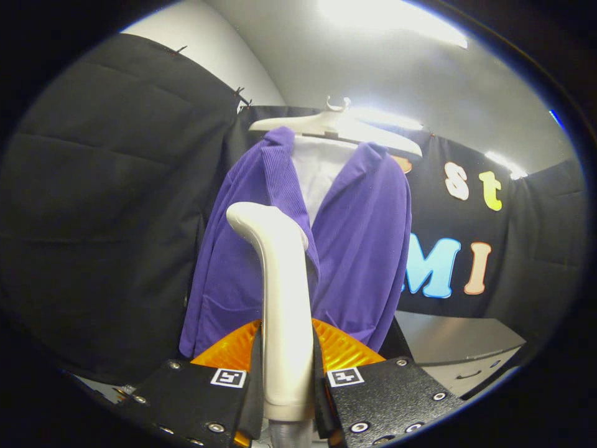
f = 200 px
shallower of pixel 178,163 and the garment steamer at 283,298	The garment steamer at 283,298
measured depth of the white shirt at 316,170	37.1 centimeters
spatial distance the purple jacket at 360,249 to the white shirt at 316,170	18.3 centimeters
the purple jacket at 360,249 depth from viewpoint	31.1 centimeters
